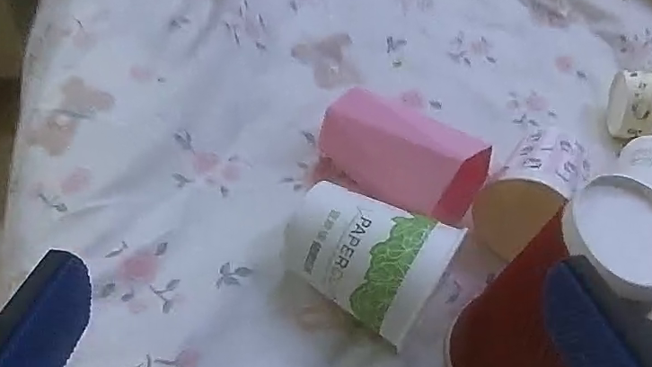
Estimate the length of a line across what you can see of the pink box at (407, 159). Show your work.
Real span ≈ 10.3 cm
Edge pixels: (323, 120), (477, 192)
Apparent span = √((477 − 323)² + (192 − 120)²) = 170 px
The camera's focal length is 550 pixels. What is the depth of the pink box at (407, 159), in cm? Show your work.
Depth = focal length × real span / apparent span = 550 × 10.3 / 170 = 33.3 cm
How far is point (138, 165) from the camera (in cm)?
32.9
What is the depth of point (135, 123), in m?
0.35
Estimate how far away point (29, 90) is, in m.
0.39
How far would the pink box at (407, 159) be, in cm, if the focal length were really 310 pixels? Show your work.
Depth = focal length × real span / apparent span = 310 × 10.3 / 170 = 18.8 cm
